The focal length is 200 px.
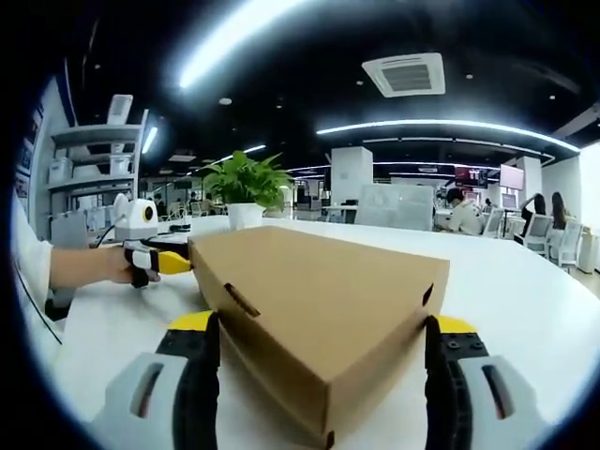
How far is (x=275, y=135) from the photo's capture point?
426.9 cm

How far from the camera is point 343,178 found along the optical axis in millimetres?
5424

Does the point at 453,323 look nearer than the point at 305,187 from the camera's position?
Yes

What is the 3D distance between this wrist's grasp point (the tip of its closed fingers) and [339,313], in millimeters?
44

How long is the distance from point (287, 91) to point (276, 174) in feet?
8.66

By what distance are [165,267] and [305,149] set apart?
562.2cm

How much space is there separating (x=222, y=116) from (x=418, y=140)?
182.77 inches

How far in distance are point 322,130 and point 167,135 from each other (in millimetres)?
3683

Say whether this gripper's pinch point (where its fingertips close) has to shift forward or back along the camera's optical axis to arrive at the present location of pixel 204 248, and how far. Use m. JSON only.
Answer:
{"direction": "forward", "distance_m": 0.054}

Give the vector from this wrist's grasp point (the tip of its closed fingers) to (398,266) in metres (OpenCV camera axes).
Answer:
(0.049, -0.028, 0.003)

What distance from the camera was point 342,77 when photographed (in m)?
2.12

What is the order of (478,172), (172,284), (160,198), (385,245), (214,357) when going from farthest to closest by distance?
(160,198) → (478,172) → (385,245) → (172,284) → (214,357)

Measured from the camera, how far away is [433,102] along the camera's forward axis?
233.3cm

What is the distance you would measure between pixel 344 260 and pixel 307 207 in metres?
5.38

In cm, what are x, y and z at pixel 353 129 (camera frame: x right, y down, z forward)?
(91.3, -231.7, 416.0)

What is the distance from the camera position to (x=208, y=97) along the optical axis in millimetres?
2331

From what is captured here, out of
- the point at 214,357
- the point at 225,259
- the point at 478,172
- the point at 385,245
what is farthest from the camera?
the point at 478,172

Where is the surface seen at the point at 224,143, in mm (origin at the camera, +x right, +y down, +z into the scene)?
(-2364, -2213, 4427)

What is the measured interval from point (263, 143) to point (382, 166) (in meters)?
3.52

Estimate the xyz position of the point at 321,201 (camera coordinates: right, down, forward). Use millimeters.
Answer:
(173, -771, 5516)

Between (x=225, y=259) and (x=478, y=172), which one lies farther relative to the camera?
(x=478, y=172)

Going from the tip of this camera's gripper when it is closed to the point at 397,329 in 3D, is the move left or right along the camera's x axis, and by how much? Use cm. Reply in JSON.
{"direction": "right", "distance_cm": 2.5}

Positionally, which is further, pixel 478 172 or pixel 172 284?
pixel 478 172

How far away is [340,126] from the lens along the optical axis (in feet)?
12.52

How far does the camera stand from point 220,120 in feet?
10.51

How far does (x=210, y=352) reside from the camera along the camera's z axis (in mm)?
71

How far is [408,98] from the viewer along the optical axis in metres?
2.43
